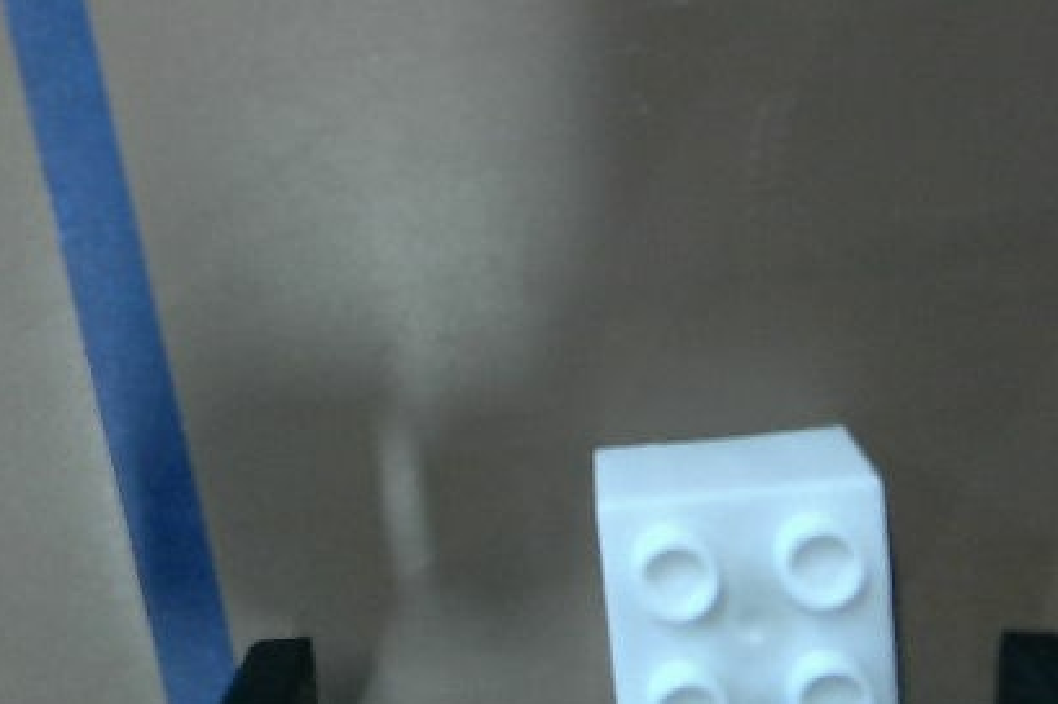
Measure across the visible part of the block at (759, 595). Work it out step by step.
Actual span ≈ 3.3 cm
Opposite edges: (606, 608), (890, 584)
Span in the image = √((890 − 606)² + (608 − 584)²) = 285 px
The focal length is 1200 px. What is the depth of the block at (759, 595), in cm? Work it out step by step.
Depth = focal length × actual span ÷ span in the image = 1200 × 3.3 ÷ 285 = 13.9 cm
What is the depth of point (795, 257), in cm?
15.1
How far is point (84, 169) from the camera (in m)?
0.150
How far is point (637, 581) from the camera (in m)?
0.137
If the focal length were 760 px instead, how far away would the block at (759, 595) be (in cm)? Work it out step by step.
Depth = focal length × actual span ÷ span in the image = 760 × 3.3 ÷ 285 = 8.8 cm
